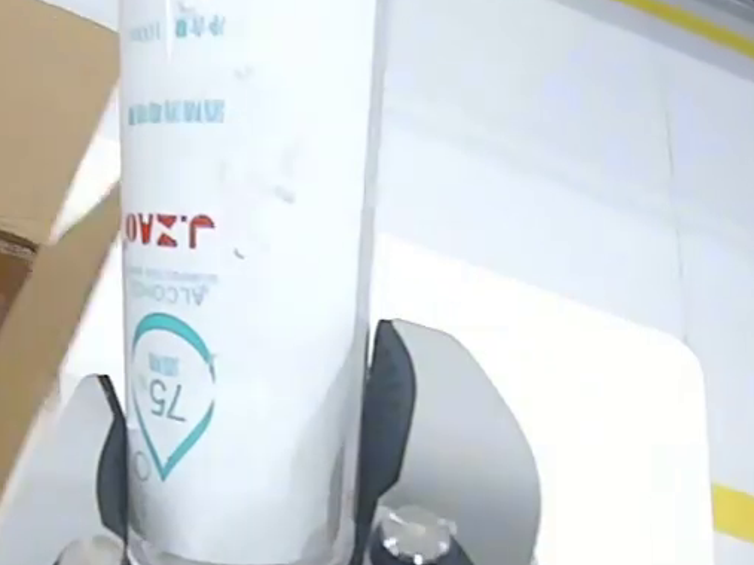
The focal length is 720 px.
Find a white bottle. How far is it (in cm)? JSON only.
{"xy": [252, 3], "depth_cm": 8.5}
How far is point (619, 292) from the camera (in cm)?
143.3
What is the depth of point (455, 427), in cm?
9.9
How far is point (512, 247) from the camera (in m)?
1.423
